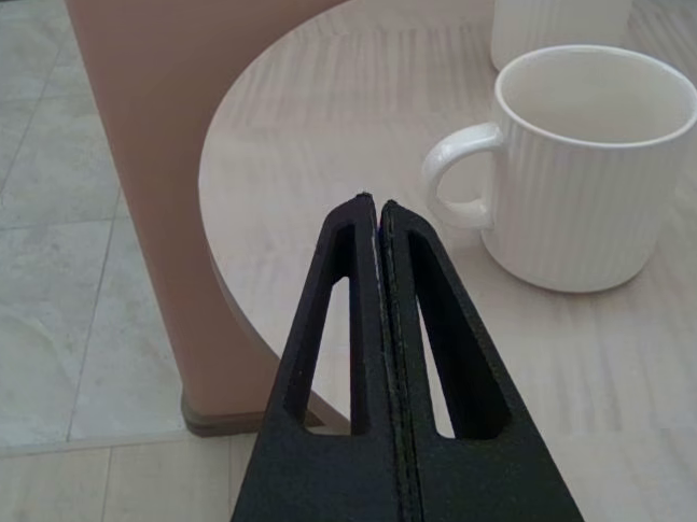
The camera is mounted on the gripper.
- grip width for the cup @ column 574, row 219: 9.4 centimeters
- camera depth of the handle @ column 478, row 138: 31.9 centimeters
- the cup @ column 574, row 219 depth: 31.2 centimeters
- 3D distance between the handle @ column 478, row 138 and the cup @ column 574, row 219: 5.6 centimeters
